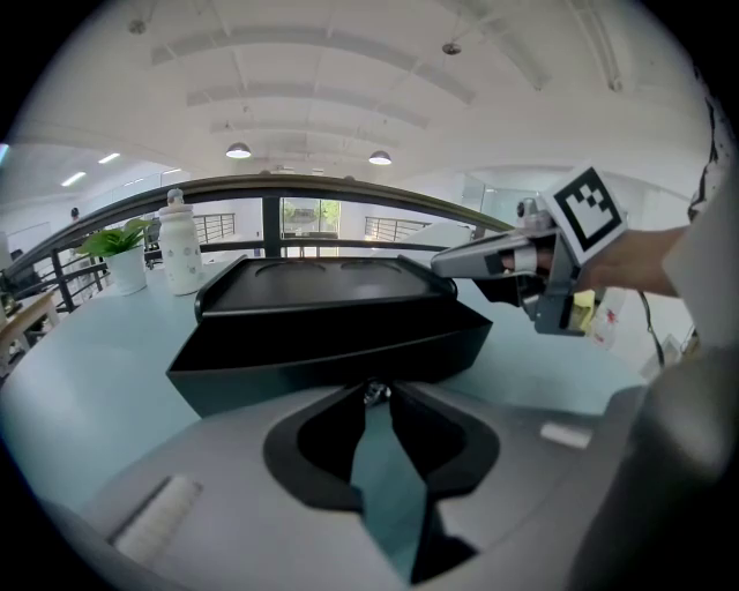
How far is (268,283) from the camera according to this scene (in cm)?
15.5

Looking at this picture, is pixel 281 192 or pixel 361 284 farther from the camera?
pixel 281 192

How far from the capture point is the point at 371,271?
213 millimetres

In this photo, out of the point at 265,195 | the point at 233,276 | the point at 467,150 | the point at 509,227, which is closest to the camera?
the point at 233,276

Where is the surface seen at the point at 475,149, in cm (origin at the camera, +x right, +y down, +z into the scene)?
(204.6, -292.6, 260.7)

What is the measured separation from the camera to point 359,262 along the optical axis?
0.809ft

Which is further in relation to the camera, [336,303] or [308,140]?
[308,140]

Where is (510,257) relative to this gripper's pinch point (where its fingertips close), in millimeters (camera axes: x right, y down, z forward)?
(116, -86, 22)

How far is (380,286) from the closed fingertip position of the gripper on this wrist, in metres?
0.09

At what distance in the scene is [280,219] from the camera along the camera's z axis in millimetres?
547

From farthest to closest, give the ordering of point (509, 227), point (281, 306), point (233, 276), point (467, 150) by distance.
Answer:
1. point (467, 150)
2. point (509, 227)
3. point (233, 276)
4. point (281, 306)

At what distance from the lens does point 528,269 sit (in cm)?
12.6

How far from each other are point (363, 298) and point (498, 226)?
1256 millimetres

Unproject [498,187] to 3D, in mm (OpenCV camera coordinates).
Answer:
(3334, -2857, 3641)

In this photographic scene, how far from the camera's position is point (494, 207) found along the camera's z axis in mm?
3896

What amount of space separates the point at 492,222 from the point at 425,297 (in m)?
1.15

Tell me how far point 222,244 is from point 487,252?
0.76 meters

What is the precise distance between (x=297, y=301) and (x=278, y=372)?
0.177ft

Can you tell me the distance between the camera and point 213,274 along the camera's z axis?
350mm

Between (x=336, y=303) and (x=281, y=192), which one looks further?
(x=281, y=192)

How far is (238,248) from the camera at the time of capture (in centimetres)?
52.9

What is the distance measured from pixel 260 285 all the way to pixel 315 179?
544 millimetres

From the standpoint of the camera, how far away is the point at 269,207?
510 mm

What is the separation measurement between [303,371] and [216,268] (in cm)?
51.5

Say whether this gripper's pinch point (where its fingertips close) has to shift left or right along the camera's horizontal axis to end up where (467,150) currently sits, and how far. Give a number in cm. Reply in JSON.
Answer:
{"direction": "right", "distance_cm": 194.1}

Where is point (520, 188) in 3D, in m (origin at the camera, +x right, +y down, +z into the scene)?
(3.658, -2.635, 3.174)
